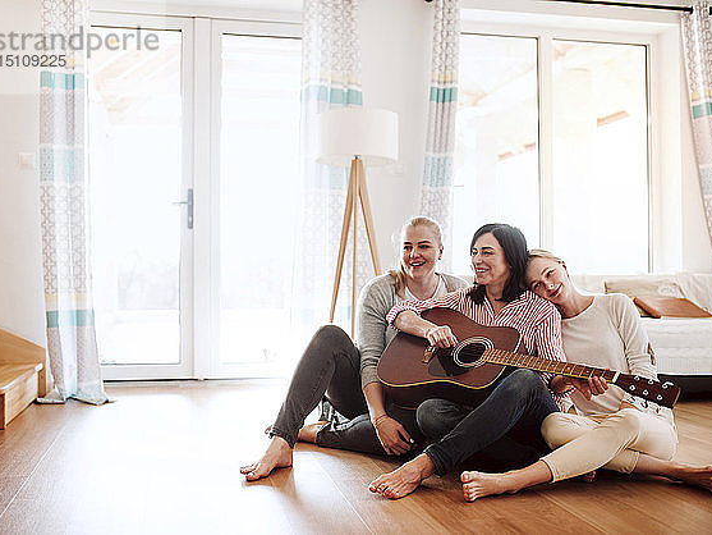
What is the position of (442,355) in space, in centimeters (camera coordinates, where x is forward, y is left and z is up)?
(245, -28, -28)

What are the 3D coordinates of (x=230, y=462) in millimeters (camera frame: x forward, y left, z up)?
(2727, 446, -694)

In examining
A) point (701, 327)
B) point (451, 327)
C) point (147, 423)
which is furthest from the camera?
point (701, 327)

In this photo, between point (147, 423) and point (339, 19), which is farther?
point (339, 19)

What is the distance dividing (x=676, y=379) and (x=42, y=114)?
3.70 metres

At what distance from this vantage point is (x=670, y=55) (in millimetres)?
5361

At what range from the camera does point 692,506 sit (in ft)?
7.09

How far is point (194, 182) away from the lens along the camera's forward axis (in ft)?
15.5

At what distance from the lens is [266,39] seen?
4.82 metres

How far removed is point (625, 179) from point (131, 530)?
4.49 metres

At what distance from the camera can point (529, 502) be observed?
2.18 meters

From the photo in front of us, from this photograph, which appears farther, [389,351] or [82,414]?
[82,414]

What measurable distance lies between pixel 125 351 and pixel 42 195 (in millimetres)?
1078

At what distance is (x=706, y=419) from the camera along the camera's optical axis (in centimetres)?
352

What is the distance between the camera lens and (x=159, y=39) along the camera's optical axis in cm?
472

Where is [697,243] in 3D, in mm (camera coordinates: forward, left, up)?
(5252, -2342, 162)

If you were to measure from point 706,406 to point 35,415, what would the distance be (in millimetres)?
3342

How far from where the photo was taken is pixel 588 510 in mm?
2123

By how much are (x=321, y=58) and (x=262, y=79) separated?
464 mm

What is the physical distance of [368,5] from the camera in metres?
4.80

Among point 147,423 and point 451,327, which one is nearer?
point 451,327

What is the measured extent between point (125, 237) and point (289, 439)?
8.37 feet

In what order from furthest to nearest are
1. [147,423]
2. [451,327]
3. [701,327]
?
[701,327]
[147,423]
[451,327]
